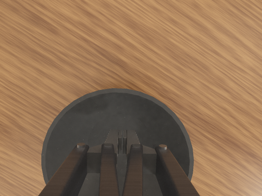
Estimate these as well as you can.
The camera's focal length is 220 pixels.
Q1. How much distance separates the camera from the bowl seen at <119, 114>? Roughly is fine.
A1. About 19 centimeters.

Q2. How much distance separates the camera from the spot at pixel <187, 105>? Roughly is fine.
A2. About 20 centimeters.

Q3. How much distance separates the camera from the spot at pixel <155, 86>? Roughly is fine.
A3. About 19 centimeters.

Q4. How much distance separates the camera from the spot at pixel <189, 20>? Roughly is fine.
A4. About 19 centimeters.

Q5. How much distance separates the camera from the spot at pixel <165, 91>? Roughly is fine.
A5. About 19 centimeters.

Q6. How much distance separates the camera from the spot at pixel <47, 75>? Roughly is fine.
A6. About 19 centimeters.

